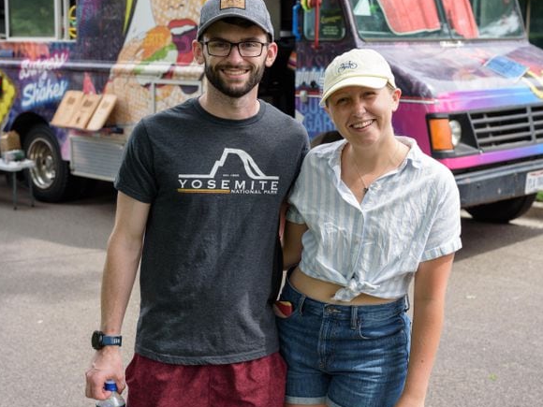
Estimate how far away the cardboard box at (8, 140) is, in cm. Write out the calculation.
Opposite edges: (10, 130), (10, 150)
Actual size ≈ 21.6 cm
Size in the image = 150 - 130 = 20 px
Focal length ≈ 940 px
Depth = focal length × actual size / size in the image = 940 × 21.6 / 20 = 1015.2 cm
